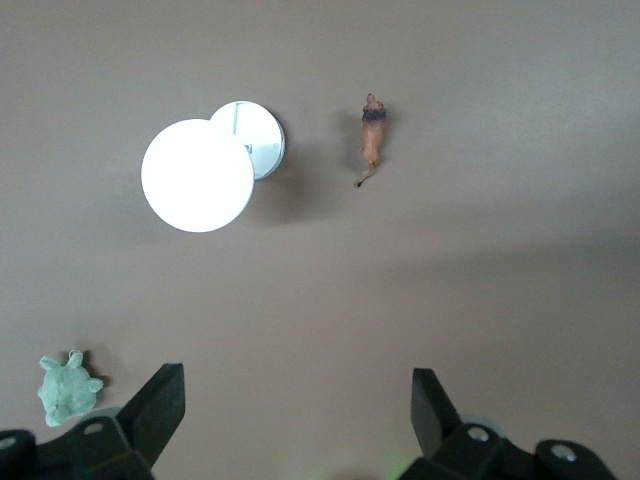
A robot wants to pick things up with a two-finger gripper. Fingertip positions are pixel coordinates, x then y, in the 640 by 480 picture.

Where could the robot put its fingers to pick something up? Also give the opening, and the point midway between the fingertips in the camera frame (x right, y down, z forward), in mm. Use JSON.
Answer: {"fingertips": [[354, 136], [389, 137]], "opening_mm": 51, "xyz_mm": [71, -157, 568]}

